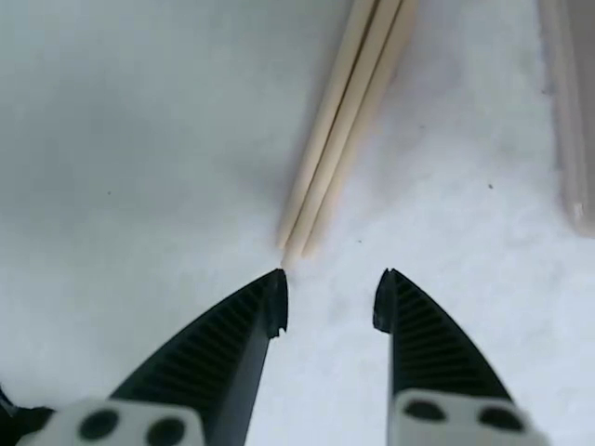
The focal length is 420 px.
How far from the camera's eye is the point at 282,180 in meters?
0.141

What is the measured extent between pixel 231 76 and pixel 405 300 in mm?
84

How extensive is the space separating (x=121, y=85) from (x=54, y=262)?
0.220 feet

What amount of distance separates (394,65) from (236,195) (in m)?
0.065

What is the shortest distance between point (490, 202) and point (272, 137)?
0.079 meters

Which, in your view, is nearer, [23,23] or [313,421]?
[23,23]

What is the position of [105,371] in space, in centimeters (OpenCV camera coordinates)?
(-7.9, 5.8, 16.5)

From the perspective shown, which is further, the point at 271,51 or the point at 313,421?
the point at 313,421

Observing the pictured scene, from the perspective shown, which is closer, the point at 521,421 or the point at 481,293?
the point at 521,421

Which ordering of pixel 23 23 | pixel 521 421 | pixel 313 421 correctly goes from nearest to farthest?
pixel 521 421 < pixel 23 23 < pixel 313 421

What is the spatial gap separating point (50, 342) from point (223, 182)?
3.65 inches

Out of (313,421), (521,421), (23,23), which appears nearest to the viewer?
(521,421)

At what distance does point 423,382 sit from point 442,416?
11mm

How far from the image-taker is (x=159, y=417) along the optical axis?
74 millimetres

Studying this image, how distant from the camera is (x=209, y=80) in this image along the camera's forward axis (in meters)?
0.129

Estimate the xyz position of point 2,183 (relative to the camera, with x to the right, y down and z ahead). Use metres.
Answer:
(-0.100, -0.013, 0.137)

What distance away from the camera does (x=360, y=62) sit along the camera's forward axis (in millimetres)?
129

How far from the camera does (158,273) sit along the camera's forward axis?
151 mm

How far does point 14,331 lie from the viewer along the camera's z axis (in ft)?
0.514

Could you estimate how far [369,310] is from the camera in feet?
0.529

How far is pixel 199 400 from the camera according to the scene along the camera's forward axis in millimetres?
82

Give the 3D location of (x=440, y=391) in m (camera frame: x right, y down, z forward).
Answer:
(0.026, 0.033, 0.083)

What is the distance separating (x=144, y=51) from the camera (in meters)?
0.125
